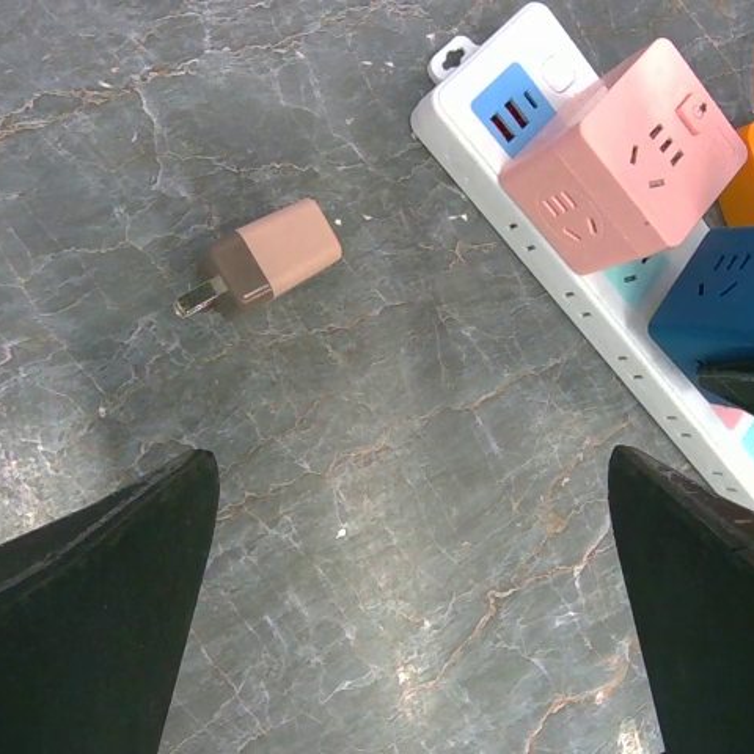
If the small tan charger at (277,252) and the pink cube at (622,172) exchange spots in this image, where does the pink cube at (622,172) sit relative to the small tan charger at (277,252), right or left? left
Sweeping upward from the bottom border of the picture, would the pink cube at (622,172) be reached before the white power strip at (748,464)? no
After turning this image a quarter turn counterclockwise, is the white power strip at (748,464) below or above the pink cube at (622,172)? above
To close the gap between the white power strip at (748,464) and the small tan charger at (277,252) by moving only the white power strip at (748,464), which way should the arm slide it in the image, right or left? left
